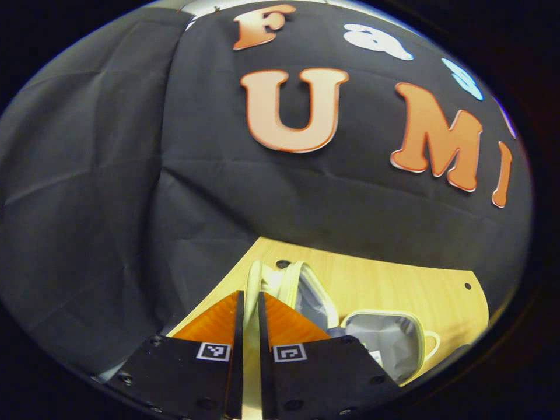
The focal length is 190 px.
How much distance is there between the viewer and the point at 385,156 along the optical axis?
475mm

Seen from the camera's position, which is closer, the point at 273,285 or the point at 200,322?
the point at 200,322

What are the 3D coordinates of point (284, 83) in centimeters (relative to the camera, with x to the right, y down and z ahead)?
(3.4, -44.5, 45.5)

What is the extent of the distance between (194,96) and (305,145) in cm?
46.8

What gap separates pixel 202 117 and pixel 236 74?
0.729ft

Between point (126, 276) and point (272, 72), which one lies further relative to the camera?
point (126, 276)

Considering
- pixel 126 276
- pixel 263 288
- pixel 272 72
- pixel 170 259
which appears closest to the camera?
pixel 263 288

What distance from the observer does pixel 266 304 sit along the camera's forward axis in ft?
0.408

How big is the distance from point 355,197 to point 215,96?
61.3 centimetres

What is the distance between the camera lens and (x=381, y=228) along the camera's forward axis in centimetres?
57.6

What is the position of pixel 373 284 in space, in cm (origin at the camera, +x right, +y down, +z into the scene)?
(32.0, 27.6, 52.3)

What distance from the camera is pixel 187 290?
2.609 feet

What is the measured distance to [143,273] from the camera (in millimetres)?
629

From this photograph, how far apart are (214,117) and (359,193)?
564mm

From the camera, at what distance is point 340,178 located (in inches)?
21.61

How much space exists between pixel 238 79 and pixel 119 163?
53.2 centimetres

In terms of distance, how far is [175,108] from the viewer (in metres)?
0.553

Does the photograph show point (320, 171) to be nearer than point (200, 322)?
No

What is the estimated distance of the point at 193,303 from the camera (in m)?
0.811

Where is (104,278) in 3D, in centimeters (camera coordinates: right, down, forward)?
(-65.3, 30.1, 42.5)

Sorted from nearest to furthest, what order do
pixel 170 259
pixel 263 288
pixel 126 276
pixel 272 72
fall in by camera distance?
pixel 263 288
pixel 272 72
pixel 126 276
pixel 170 259

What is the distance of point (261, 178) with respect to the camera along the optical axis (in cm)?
61.6

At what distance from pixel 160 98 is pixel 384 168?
0.860 m
